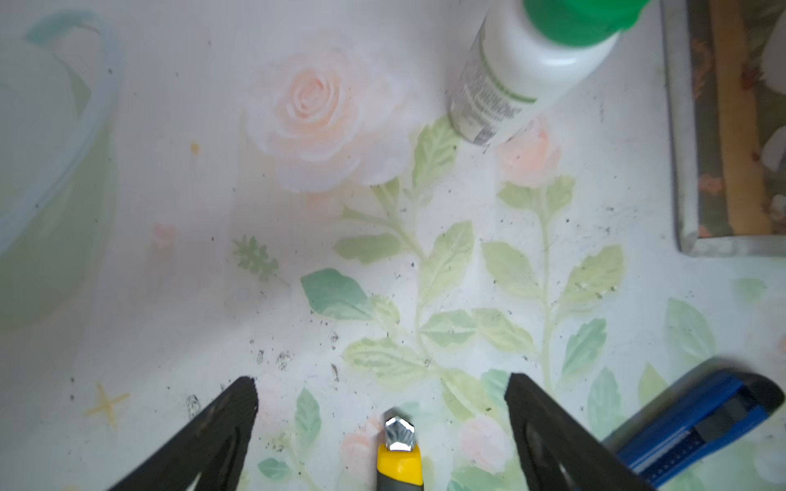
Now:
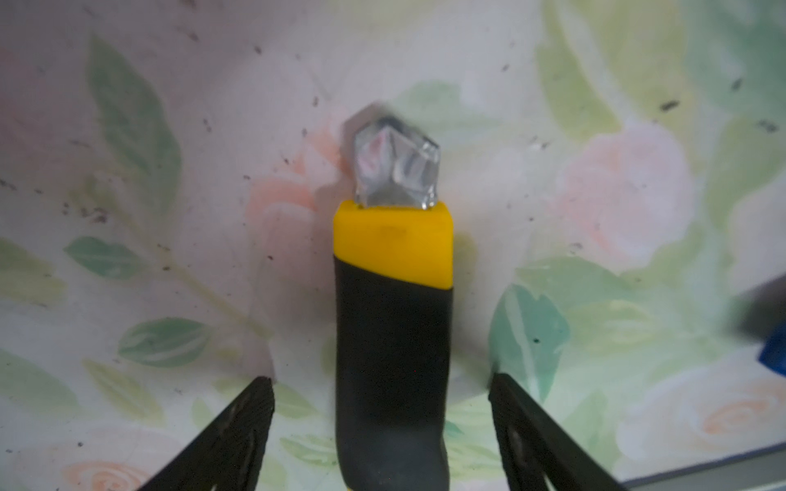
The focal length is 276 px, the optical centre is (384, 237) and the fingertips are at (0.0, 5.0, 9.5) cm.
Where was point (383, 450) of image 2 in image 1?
out of view
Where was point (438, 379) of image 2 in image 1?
out of view
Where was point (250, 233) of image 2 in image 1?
[340, 456]
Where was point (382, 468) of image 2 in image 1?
out of view
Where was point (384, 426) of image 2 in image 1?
out of view
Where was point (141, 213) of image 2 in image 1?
[297, 448]
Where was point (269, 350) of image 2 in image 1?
out of view
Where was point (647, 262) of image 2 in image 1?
[503, 469]
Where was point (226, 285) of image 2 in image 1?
[324, 482]
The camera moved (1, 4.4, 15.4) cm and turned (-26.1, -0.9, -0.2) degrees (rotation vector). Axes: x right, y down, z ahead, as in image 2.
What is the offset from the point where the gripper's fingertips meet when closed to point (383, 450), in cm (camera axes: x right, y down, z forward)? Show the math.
Match in image 1: out of view, so can't triangulate
Depth by eye ≈ 8.4 cm
Right of the camera ≈ 0.0 cm
Down from the camera ≈ 6.1 cm
From the fingertips = (right, down, depth) - fingertips = (0.0, 6.1, 8.4) - (0.0, 5.0, 9.5) = (0.0, 1.1, -1.1) cm
Between the fingers? yes
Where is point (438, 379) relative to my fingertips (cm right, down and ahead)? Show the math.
Match in image 1: out of view, so can't triangulate
Depth by eye ≈ 7.7 cm
Right of the camera ≈ 1.5 cm
Down from the camera ≈ 3.7 cm
From the fingertips = (right, down, depth) - fingertips = (1.5, 3.7, 7.7) - (0.0, 5.0, 9.5) = (1.5, -1.3, -1.8) cm
Between the fingers? no
